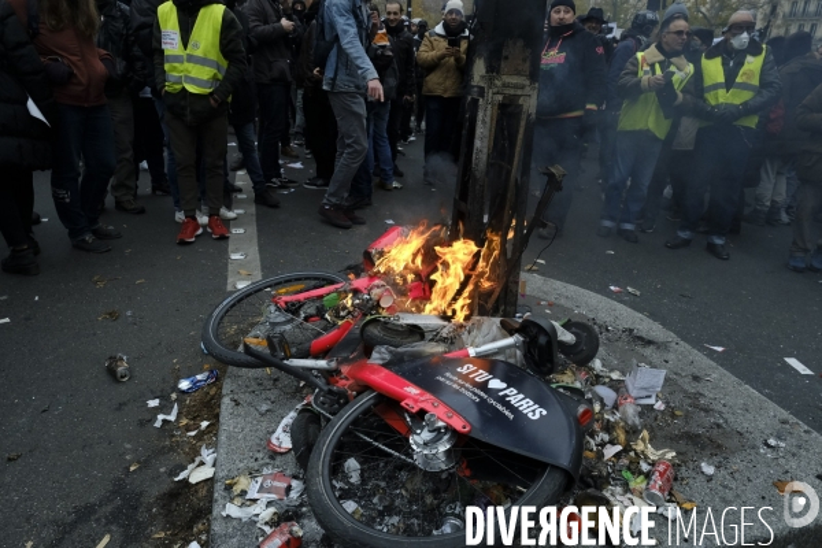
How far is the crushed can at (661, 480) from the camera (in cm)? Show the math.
Opposite edges: (668, 460), (651, 504)
Physical span ≈ 22.1 cm
Apparent span = √((668 − 651)² + (504 − 460)²) = 47 px
Focal length ≈ 560 px
Depth = focal length × physical span ÷ apparent span = 560 × 22.1 ÷ 47 = 263.3 cm
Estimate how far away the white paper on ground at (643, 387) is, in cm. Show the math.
Opposite edges: (625, 384), (663, 384)
Physical span ≈ 22.8 cm
Apparent span = 663 − 625 = 38 px
Depth = focal length × physical span ÷ apparent span = 560 × 22.8 ÷ 38 = 336.0 cm
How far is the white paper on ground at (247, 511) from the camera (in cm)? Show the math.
Opposite edges: (221, 512), (266, 508)
Physical span ≈ 20.0 cm
Apparent span = √((266 − 221)² + (512 − 508)²) = 45 px
Depth = focal length × physical span ÷ apparent span = 560 × 20.0 ÷ 45 = 248.9 cm
